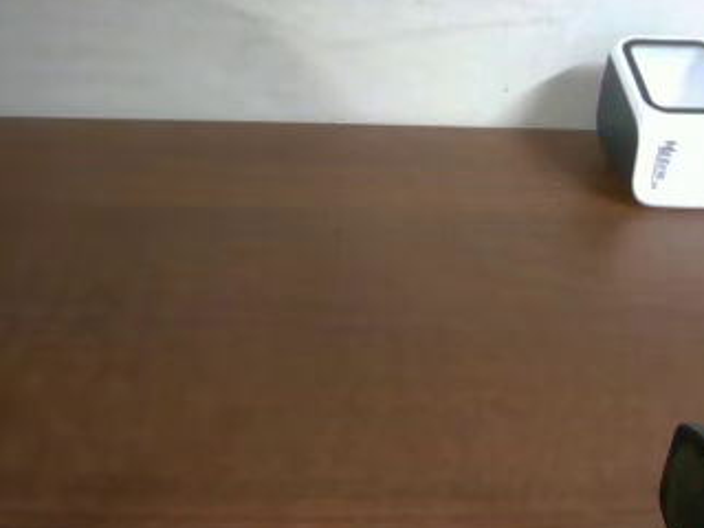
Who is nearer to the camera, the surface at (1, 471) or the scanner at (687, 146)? That's the surface at (1, 471).
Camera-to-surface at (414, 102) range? The camera is 61.7 cm from the surface at (414, 102).
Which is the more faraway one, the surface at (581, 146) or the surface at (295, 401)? The surface at (581, 146), by depth.
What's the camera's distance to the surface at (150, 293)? Around 41.0 cm.
